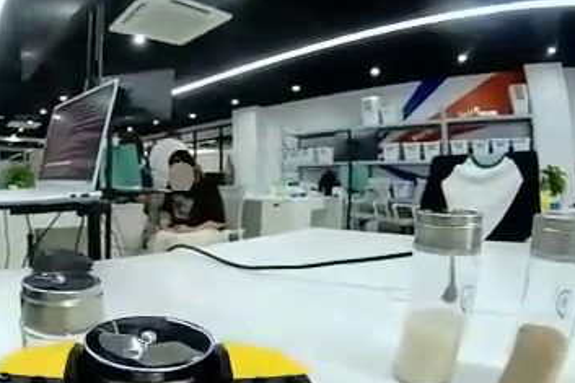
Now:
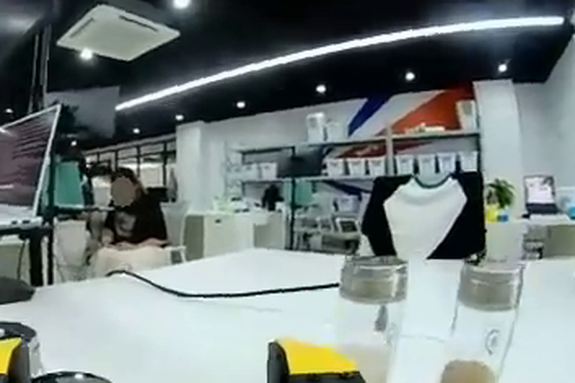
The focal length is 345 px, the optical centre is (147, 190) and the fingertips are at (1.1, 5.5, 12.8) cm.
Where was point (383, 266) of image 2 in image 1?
[458, 214]
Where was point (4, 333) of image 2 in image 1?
[63, 280]
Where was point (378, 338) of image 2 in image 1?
[450, 305]
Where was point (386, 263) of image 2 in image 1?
[461, 212]
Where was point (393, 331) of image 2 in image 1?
[467, 293]
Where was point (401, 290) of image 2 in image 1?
[476, 242]
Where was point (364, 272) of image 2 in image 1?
[439, 220]
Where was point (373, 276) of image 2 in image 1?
[449, 223]
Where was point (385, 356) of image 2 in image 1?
[459, 319]
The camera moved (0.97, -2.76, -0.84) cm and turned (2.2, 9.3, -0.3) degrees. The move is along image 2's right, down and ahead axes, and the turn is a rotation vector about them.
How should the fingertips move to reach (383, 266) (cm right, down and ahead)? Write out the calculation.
In image 1: (458, 214)
Lens distortion: too large to triangulate
Estimated depth ~ 18.6 cm
Right of the camera ~ 15.6 cm
Down from the camera ~ 5.0 cm
From the fingertips = (right, down, depth) - fingertips = (15.6, 5.0, 18.6) - (1.1, 5.5, 12.8) = (14.5, -0.5, 5.8) cm
Between the fingers? no
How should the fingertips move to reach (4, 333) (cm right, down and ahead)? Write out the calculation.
In image 1: (63, 280)
Lens distortion: too large to triangulate
Estimated depth ~ 17.2 cm
Right of the camera ~ -8.2 cm
Down from the camera ~ 8.1 cm
From the fingertips = (right, down, depth) - fingertips = (-8.2, 8.1, 17.2) - (1.1, 5.5, 12.8) = (-9.3, 2.6, 4.4) cm
Between the fingers? no
